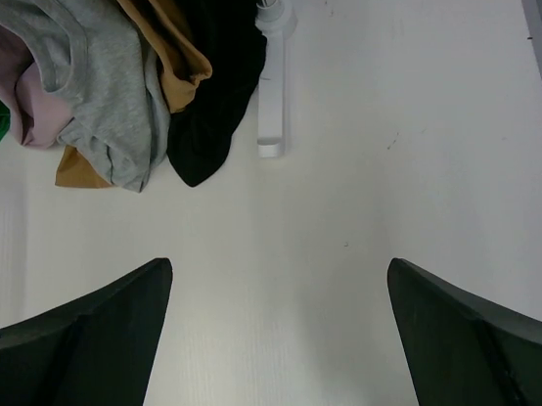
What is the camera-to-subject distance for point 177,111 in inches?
17.20

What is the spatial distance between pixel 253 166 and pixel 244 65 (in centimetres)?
11.7

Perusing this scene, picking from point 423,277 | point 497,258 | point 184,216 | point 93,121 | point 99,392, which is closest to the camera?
point 99,392

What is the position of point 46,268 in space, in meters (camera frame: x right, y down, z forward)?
(-0.279, 0.082, 0.477)

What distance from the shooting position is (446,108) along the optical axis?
0.436 m

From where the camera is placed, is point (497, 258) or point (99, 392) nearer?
point (99, 392)

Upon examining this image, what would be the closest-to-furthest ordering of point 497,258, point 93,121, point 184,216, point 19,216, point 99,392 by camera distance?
point 99,392, point 497,258, point 93,121, point 184,216, point 19,216

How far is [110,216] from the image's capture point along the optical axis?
1.568 feet

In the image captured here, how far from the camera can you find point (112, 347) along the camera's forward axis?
0.099 meters

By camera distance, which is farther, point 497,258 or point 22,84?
point 22,84

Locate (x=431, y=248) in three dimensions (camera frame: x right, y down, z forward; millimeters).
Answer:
(173, 49, 404)

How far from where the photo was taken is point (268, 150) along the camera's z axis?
439 millimetres

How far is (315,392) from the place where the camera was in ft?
1.281

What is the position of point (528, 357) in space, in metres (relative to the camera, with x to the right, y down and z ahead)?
(0.045, 0.027, 0.063)

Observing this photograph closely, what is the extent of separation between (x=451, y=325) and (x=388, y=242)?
0.331 meters

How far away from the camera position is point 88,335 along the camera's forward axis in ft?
0.288

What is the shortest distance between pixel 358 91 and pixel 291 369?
0.327 meters

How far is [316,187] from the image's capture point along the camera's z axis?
0.441 metres

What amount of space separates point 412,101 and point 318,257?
213 mm

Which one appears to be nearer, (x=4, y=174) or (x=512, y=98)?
(x=512, y=98)

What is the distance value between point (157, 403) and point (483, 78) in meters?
0.521

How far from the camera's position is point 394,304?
141mm

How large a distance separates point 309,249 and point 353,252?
49 mm
